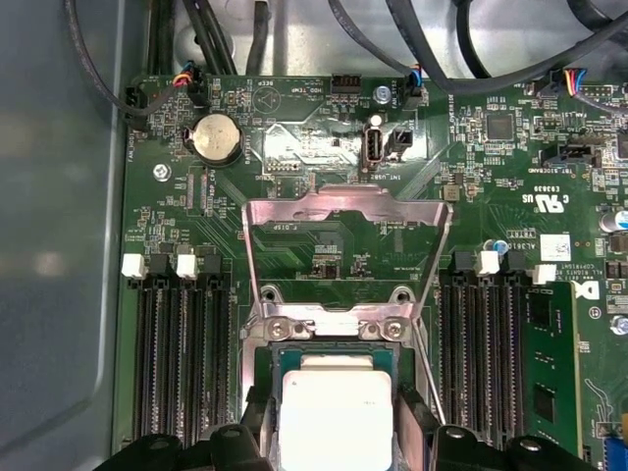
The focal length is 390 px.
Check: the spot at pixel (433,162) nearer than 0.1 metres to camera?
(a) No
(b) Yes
a

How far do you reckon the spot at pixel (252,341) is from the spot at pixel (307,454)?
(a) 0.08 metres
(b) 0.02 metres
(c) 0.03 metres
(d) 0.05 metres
d

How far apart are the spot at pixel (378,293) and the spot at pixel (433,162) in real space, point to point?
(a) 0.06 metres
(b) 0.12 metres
a

